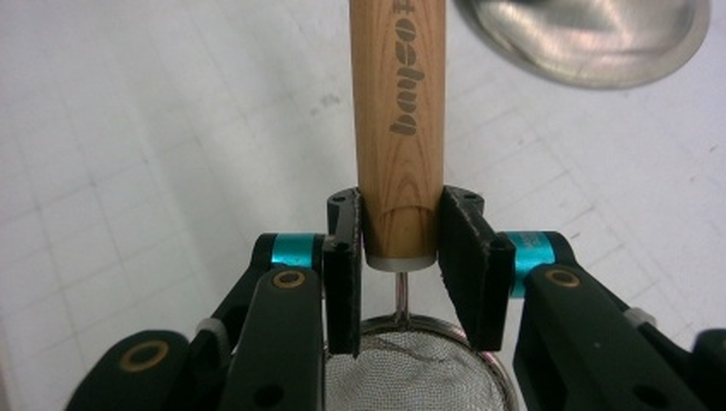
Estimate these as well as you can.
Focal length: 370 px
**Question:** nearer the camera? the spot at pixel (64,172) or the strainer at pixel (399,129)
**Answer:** The strainer at pixel (399,129)

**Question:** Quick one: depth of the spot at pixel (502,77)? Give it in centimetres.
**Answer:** 18.6 centimetres

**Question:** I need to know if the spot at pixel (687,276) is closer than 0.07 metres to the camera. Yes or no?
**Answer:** No

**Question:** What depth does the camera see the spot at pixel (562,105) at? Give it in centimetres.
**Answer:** 18.2 centimetres

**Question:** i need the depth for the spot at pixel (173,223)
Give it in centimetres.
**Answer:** 15.6 centimetres

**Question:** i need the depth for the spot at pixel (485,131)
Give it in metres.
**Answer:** 0.176 metres

